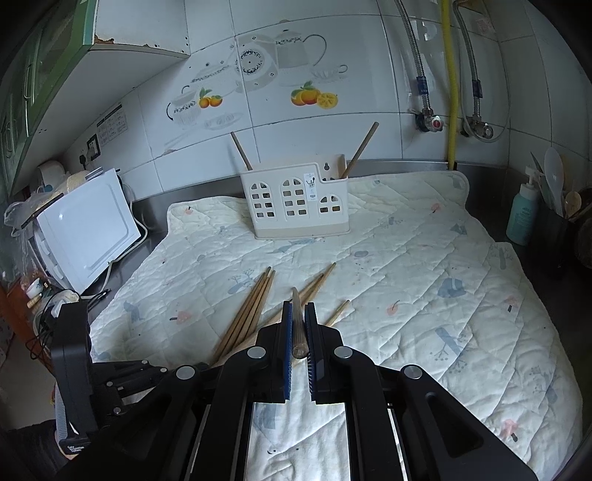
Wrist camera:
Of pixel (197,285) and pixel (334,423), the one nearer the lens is pixel (334,423).
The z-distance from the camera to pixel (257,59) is 14.4 in.
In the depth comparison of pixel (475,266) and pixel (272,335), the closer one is pixel (272,335).
